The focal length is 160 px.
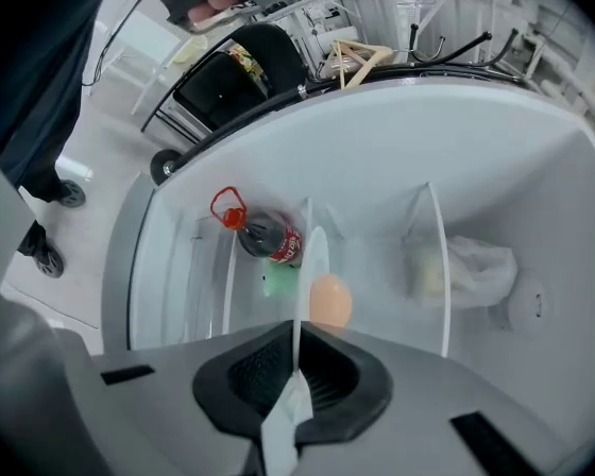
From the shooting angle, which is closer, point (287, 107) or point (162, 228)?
point (287, 107)

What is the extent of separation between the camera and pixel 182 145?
0.897 m

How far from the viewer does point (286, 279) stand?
17.47 inches

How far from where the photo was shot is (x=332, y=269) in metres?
0.509

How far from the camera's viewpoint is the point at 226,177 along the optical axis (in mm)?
247

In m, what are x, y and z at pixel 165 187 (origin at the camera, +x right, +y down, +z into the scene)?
(-0.286, -0.111, 0.287)

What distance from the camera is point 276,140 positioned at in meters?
0.176

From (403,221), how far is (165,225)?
556mm

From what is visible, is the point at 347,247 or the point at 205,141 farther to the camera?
the point at 205,141

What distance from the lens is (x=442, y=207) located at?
0.839 ft

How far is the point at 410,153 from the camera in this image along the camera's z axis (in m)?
0.162

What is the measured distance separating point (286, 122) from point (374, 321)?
1.692ft

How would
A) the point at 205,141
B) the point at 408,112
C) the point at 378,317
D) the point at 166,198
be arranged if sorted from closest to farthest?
the point at 408,112, the point at 166,198, the point at 378,317, the point at 205,141

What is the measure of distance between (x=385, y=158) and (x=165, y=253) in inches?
17.83

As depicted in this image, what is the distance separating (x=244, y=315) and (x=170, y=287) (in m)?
0.189

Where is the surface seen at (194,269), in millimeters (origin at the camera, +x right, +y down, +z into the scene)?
(-242, 72, 339)

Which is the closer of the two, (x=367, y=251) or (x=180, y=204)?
(x=180, y=204)

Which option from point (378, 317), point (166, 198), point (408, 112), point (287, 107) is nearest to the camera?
point (408, 112)

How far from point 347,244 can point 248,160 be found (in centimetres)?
40.2

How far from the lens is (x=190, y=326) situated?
0.308 meters

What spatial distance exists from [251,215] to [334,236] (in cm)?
27.0

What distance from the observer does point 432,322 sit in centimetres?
33.4

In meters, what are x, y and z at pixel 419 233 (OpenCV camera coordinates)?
(0.336, -0.016, 0.379)
